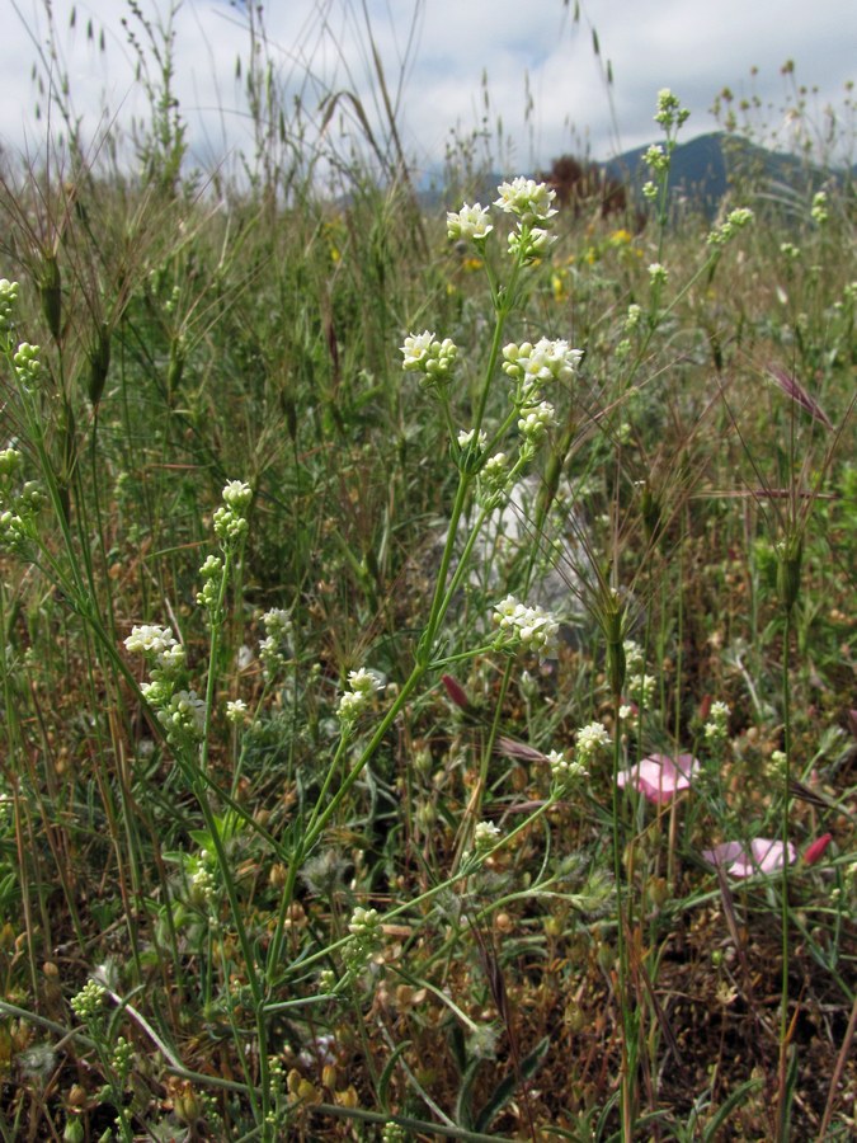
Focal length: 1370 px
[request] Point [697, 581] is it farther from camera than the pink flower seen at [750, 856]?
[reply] yes
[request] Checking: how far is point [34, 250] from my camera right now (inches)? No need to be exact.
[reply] 15 in
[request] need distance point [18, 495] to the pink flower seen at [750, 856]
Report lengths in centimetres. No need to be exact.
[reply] 24 cm
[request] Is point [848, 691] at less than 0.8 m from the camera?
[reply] yes
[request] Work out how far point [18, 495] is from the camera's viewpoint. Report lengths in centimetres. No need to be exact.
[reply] 34 cm
